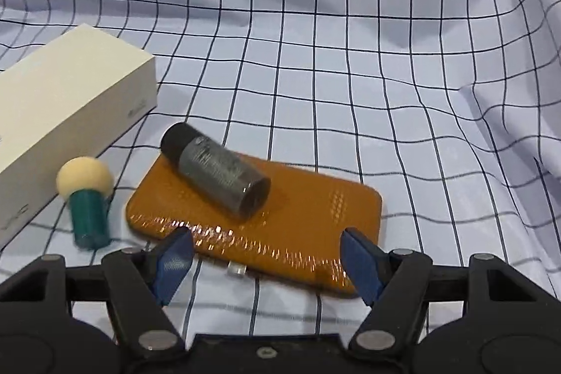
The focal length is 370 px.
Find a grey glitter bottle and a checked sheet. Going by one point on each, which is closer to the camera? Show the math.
Grey glitter bottle: pixel (217, 173), depth ~ 20.0 cm
Checked sheet: pixel (359, 15), depth ~ 38.1 cm
Depths: 20.0 < 38.1
Answer: grey glitter bottle
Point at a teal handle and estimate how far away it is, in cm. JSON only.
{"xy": [86, 194], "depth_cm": 20.9}
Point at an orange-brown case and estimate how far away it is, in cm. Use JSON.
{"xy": [310, 209], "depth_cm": 22.1}
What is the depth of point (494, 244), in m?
0.223
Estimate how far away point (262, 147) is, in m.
0.285
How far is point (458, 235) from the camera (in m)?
0.237
